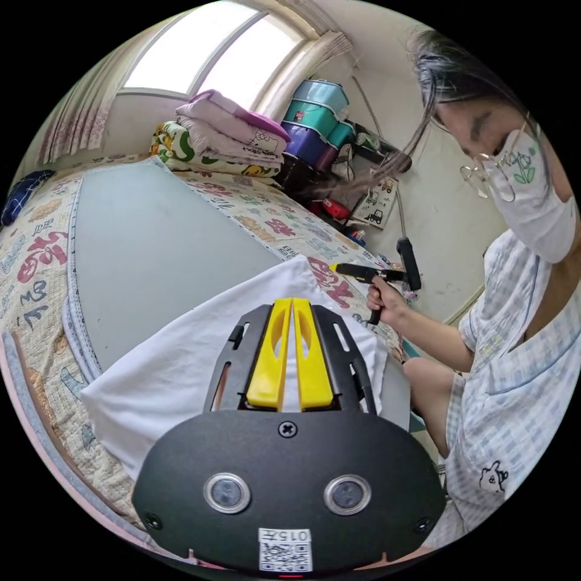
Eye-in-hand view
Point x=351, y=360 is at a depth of 7.6 cm.
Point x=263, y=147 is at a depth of 78.4 cm.
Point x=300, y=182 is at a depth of 139.2 cm.
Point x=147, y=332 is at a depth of 15.6 cm.
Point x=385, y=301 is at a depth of 32.5 cm.
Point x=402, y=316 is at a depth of 31.4 cm.
